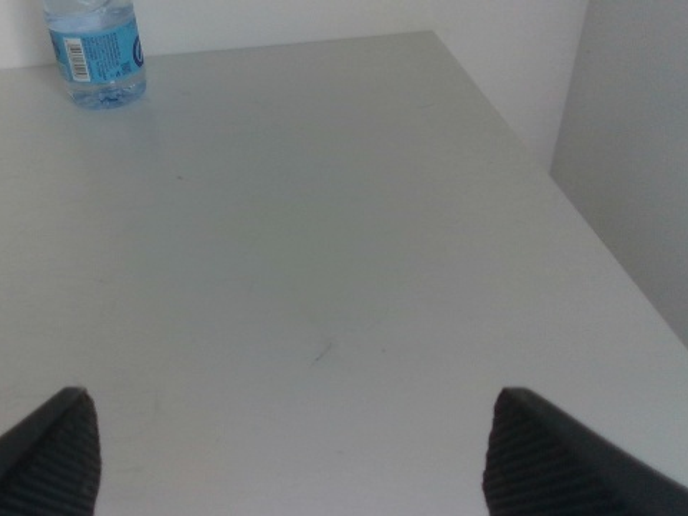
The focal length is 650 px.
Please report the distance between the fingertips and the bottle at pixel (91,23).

I'd put it at 44 cm.

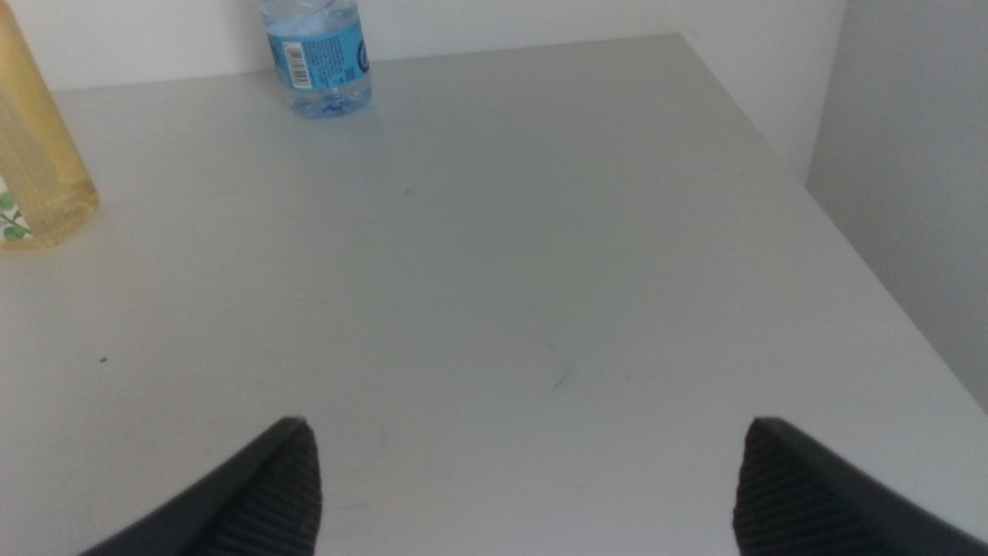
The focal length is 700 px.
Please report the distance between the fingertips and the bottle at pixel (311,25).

I'd put it at 44 cm.

